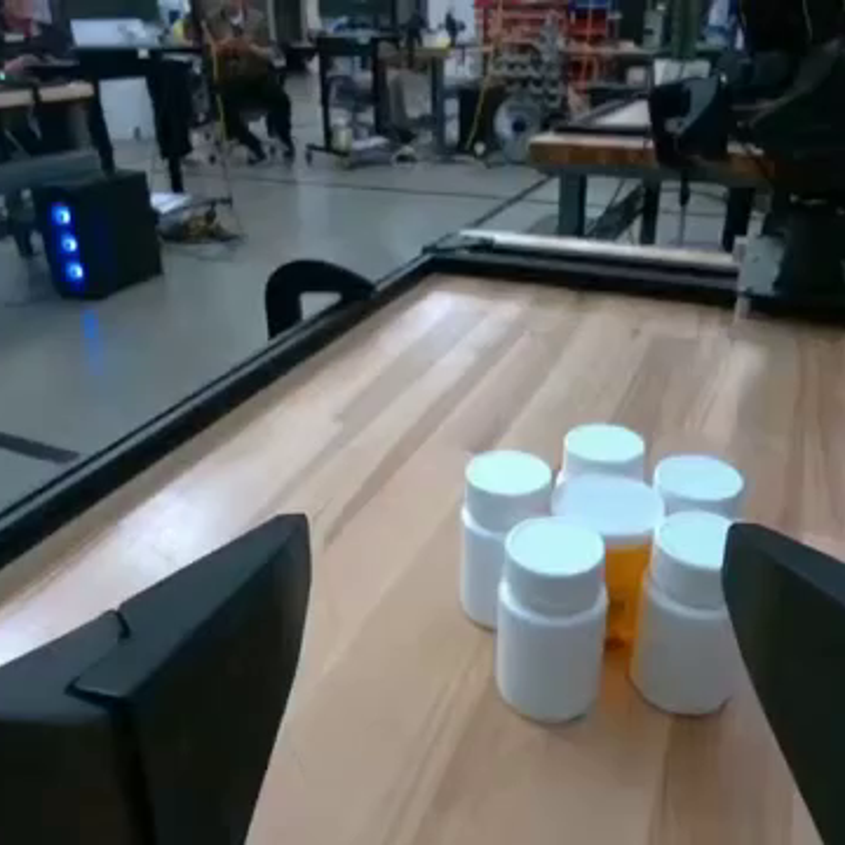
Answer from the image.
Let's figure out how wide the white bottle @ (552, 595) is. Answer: Around 0.038 m
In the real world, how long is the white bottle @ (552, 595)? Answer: Around 0.077 m
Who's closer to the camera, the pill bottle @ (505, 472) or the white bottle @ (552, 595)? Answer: The white bottle
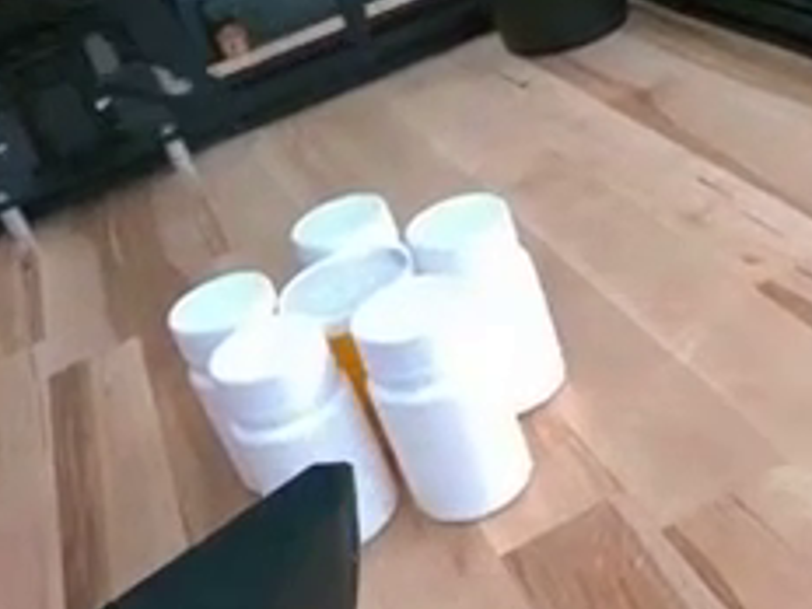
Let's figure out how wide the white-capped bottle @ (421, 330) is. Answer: Around 0.037 m
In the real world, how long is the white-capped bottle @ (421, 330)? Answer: Around 0.076 m
